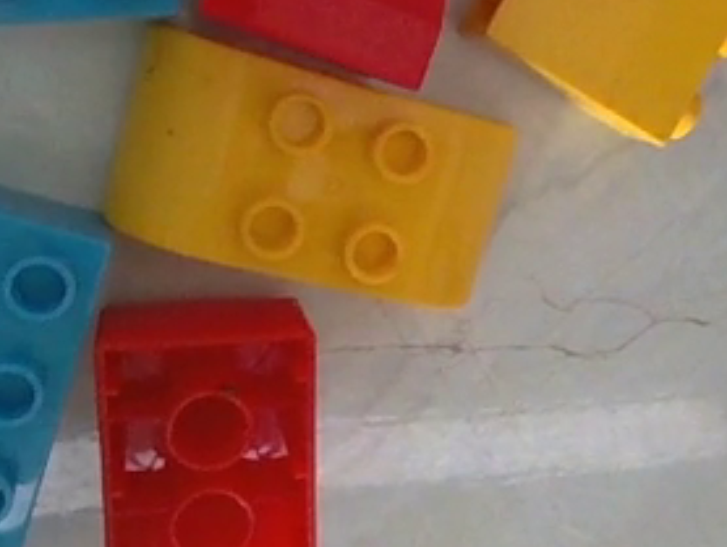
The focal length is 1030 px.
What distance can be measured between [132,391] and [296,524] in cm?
3.4

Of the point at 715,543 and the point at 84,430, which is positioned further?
the point at 715,543

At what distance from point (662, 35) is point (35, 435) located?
116 mm

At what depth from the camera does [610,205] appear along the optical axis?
0.188m

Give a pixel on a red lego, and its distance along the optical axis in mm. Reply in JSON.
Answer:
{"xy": [207, 464], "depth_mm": 162}

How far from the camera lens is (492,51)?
176mm

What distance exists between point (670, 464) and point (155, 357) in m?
0.108

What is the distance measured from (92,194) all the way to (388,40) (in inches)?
2.27

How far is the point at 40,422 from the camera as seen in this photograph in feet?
0.514

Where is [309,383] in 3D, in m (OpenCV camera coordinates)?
(-0.008, 0.017, 0.160)

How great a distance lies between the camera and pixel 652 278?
0.194 m

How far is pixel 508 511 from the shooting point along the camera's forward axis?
200 mm

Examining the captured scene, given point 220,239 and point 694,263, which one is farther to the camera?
point 694,263

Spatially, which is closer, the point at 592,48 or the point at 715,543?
the point at 592,48

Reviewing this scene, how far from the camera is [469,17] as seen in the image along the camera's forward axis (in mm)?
172

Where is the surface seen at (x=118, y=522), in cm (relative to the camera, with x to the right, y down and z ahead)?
(-3.6, 3.7, 16.1)

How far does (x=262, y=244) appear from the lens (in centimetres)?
15.7

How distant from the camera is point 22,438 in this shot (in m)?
0.157
